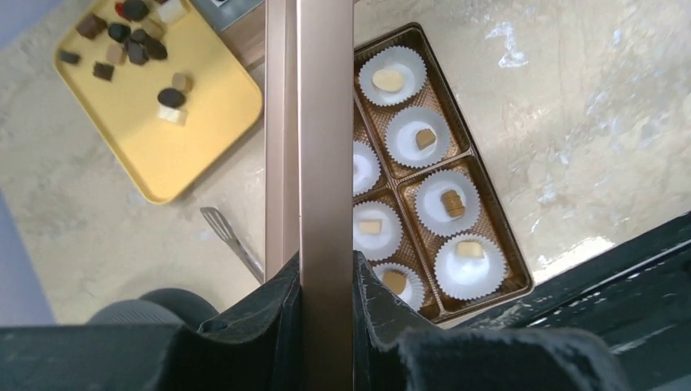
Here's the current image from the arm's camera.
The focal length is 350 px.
Question: What depth does the camera see the spot at pixel x=578, y=40 at?
[1] 40.6cm
[2] 19.7cm
[3] 83.5cm
[4] 9.6cm
Answer: [1]

Question: Compute the depth of the spot at pixel x=15, y=253 in camera coordinates.
[1] 16.1cm
[2] 36.7cm
[3] 55.4cm
[4] 24.3cm
Answer: [3]

Question: From the camera, how far is the spot at pixel x=204, y=134?
[1] 70.2cm
[2] 32.4cm
[3] 103.4cm
[4] 47.7cm
Answer: [4]

Question: Depth-wise, the spot at pixel x=464, y=200 or the spot at pixel x=134, y=39: which comes first?
[1] the spot at pixel x=464, y=200
[2] the spot at pixel x=134, y=39
Answer: [1]

Question: Report the point-to-point distance between the spot at pixel x=464, y=200 and the spot at pixel x=134, y=39.
[1] 49.3cm
[2] 108.3cm
Answer: [1]

Question: Camera distance of the spot at pixel x=378, y=238?
[1] 156.7cm
[2] 300.4cm
[3] 42.7cm
[4] 81.8cm
Answer: [3]

Question: what is distance of the spot at pixel x=401, y=147 to the camera
[1] 41.7cm
[2] 115.4cm
[3] 58.5cm
[4] 82.2cm
Answer: [1]

